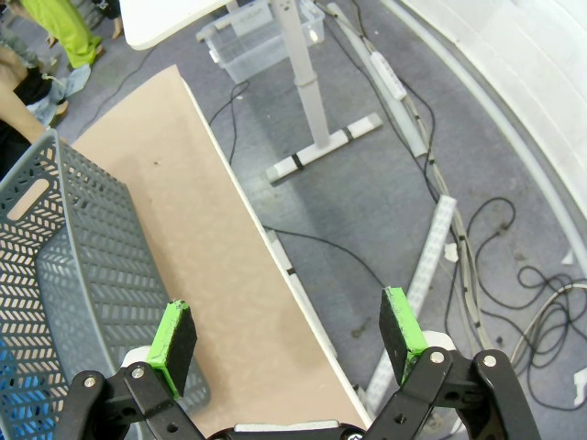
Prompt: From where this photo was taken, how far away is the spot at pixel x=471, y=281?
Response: Approximately 1.073 m.

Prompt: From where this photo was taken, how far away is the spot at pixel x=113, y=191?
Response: Approximately 0.314 m.

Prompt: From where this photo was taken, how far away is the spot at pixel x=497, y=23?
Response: Approximately 0.871 m.

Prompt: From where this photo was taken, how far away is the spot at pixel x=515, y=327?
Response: Approximately 0.995 m.

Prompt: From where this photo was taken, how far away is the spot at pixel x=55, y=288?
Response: Approximately 0.354 m.

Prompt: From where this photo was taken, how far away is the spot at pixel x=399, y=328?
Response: Approximately 0.108 m.

